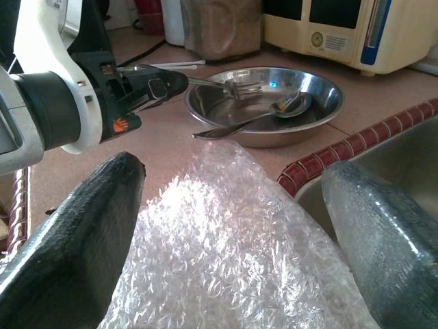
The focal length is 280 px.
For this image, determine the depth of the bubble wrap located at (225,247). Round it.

14cm

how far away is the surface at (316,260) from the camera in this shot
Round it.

12cm

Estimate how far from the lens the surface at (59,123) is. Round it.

16cm

